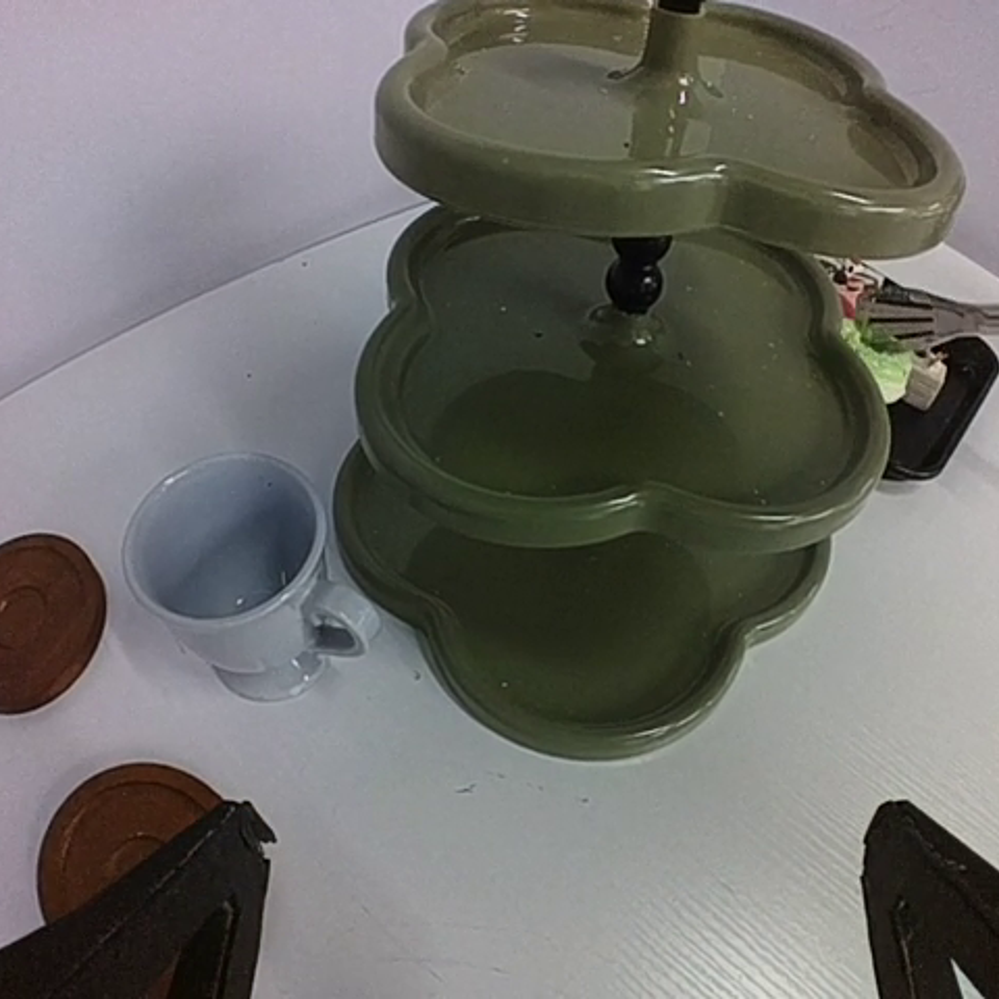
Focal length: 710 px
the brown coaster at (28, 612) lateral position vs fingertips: Left 11.7 inches.
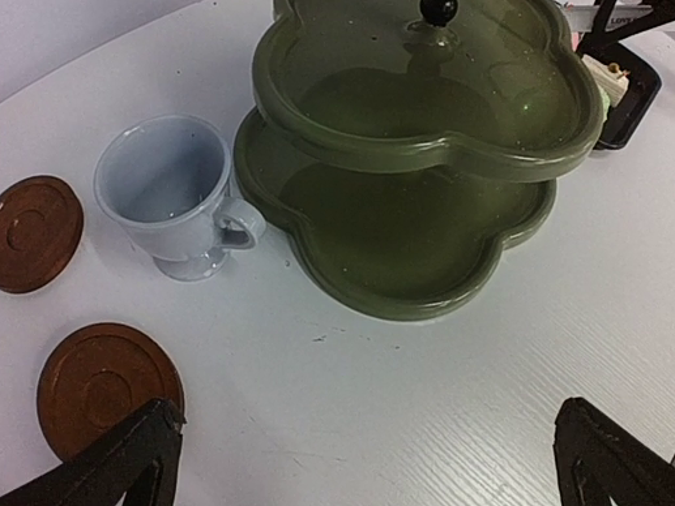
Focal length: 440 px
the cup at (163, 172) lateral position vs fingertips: Left 5.7 inches.
